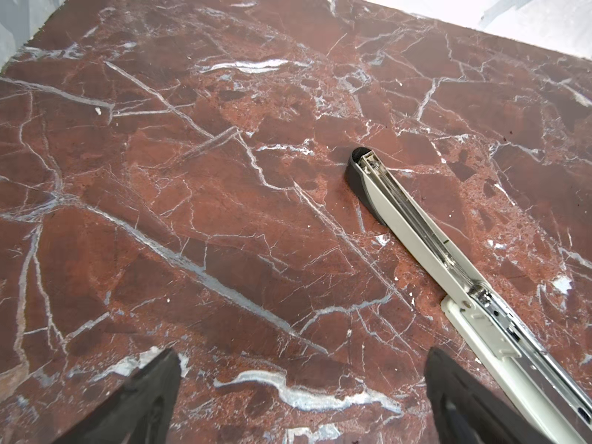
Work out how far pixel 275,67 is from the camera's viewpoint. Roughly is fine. 288 mm
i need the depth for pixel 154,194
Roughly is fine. 209 mm
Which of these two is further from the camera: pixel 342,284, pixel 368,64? pixel 368,64
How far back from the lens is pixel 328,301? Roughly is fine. 192 mm
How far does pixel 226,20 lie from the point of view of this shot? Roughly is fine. 310 mm
